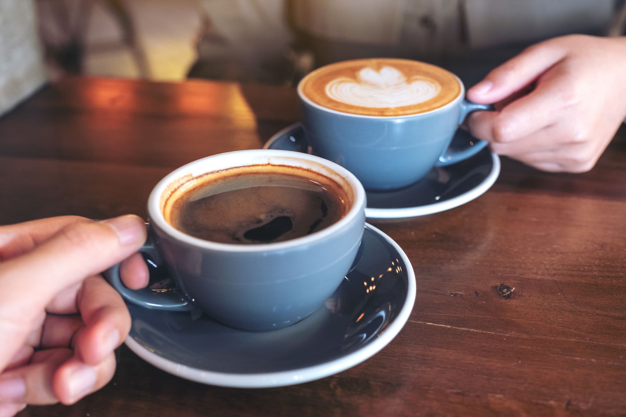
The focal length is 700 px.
Prompt: Does a 6 cm opening suffice to grasp the coffee cup at column 249, row 264 across its width?
Response: no

Prompt: Which is greater in size, the coffee cup at column 249, row 264 or the cup rim at column 254, row 246?
Response: The coffee cup, I'd say.

Prompt: Measure the coffee cup at column 249, row 264 to the cup rim at column 254, row 246, straight line.
Response: 0.8 cm or so.

Prompt: Work out how long the black coffee is.
Response: Estimated 9.3 cm.

